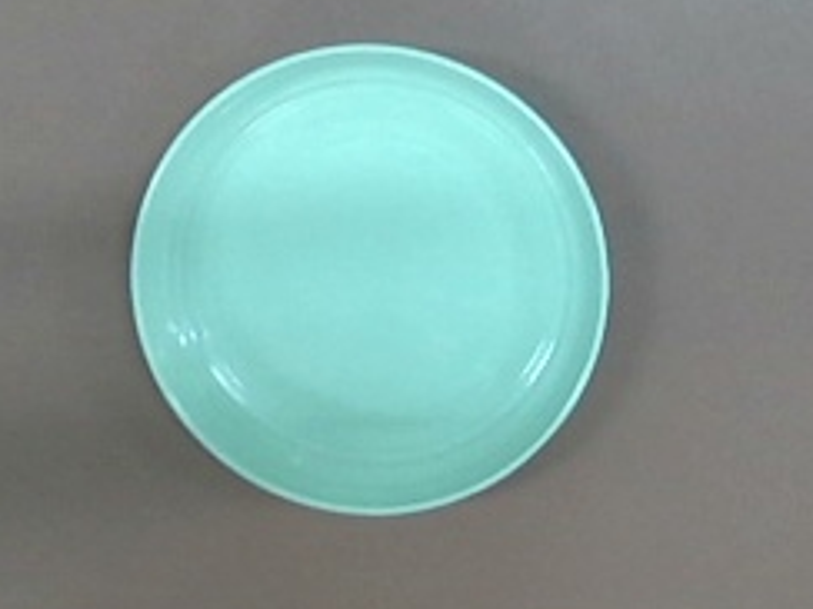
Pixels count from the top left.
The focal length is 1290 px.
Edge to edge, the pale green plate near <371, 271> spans 20 cm.
